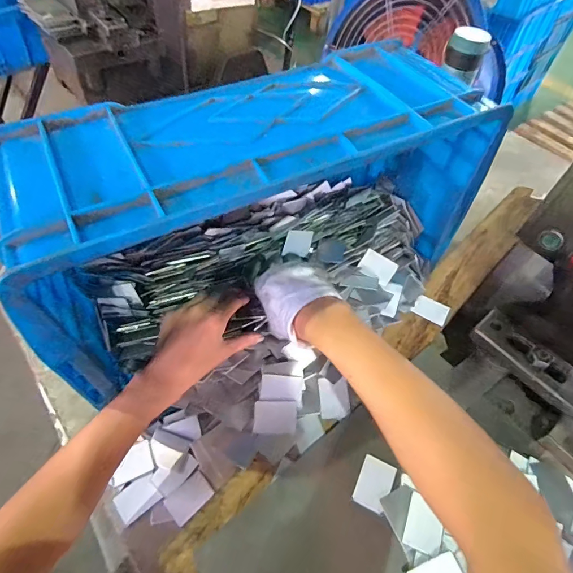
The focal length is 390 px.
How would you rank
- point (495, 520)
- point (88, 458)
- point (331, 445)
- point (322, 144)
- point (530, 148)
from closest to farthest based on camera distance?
point (495, 520) < point (322, 144) < point (88, 458) < point (331, 445) < point (530, 148)

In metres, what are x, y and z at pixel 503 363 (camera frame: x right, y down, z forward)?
(0.262, 0.092, 0.461)

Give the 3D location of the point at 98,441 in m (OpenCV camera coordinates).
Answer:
(-0.166, 0.138, 0.355)

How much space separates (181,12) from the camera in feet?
3.410

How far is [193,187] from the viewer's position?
0.937 ft

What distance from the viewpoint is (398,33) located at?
3.397ft

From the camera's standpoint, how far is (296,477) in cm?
40.7

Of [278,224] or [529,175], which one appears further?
[529,175]

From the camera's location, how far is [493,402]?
46.4 centimetres

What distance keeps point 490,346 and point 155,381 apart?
15.11 inches

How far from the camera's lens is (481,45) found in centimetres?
62.3

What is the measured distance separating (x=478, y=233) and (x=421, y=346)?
249 millimetres

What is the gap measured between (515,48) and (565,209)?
1.635 m

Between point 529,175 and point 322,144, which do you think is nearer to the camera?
point 322,144

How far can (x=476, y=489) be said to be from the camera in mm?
217

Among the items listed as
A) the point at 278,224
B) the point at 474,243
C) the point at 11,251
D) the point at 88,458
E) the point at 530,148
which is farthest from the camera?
the point at 530,148

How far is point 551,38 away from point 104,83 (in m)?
2.336

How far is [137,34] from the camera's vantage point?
1.004m

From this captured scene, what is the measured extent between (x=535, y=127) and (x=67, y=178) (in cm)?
244.5

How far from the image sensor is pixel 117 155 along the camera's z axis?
0.989ft

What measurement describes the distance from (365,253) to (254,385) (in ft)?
0.735

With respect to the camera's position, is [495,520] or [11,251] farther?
[11,251]

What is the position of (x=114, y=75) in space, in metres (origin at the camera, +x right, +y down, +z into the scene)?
(-0.457, -0.563, 1.039)
